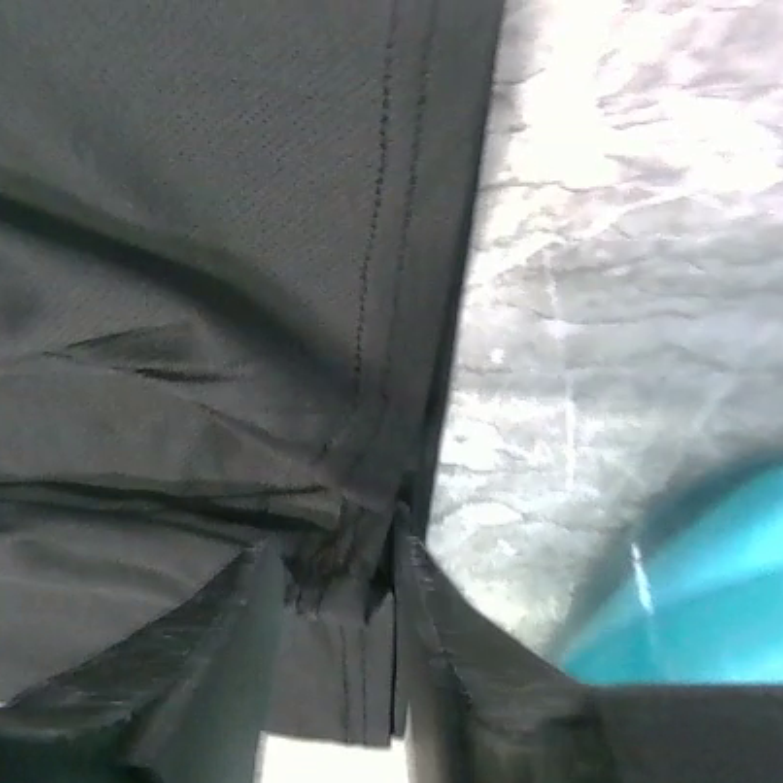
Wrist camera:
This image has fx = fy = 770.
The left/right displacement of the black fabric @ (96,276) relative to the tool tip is 6 centimeters to the left.
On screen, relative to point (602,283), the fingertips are lower.
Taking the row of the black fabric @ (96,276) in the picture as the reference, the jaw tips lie below it.
